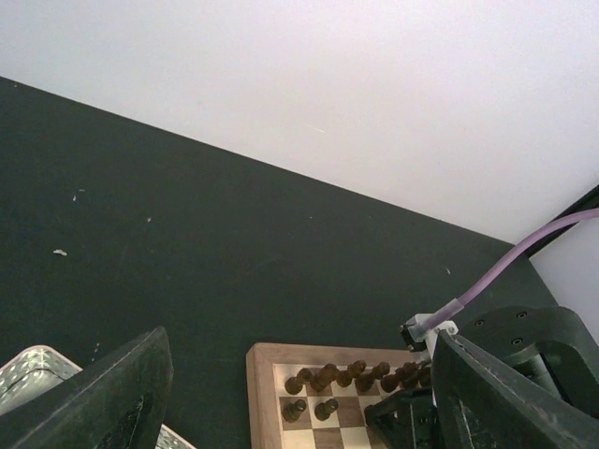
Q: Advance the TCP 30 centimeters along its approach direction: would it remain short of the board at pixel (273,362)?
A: no
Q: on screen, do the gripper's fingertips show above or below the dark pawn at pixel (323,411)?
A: above
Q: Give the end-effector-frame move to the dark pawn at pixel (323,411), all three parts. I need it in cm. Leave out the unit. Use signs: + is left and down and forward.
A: -1.8, +23.9, +16.7
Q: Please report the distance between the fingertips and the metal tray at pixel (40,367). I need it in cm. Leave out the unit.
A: 29.3
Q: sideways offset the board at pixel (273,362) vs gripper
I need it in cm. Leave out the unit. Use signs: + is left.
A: +3.2
